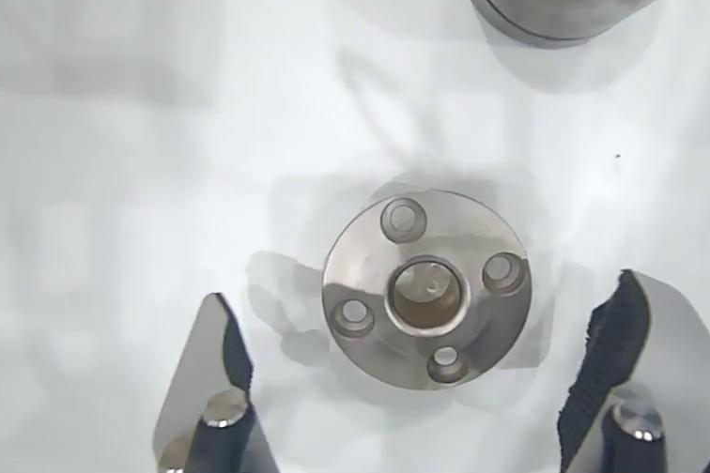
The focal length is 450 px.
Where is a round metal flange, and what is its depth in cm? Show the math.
Position in the image: (427, 277)
Edge pixels: (322, 289), (531, 289)
Apparent span = 531 - 322 = 209 px
Real span ≈ 5.1 cm
Distance = focal length * real span / apparent span = 450 * 5.1 / 209 = 11.0 cm
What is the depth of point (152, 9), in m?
0.12
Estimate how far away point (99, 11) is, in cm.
11.9
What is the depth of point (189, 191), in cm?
13.3
